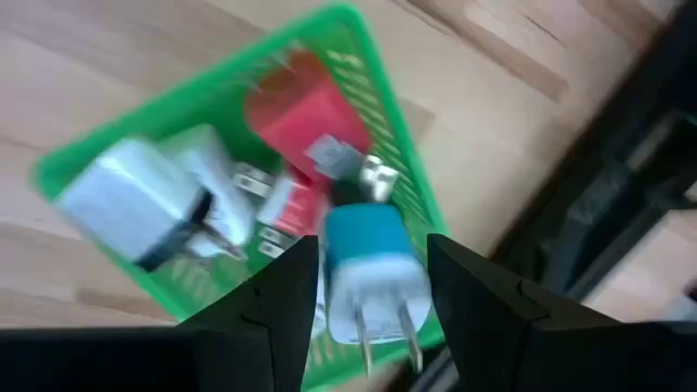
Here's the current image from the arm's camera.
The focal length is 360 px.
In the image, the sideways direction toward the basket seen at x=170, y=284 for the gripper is left.
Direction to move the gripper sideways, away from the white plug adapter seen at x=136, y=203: right.
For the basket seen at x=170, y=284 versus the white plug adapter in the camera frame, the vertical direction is down.
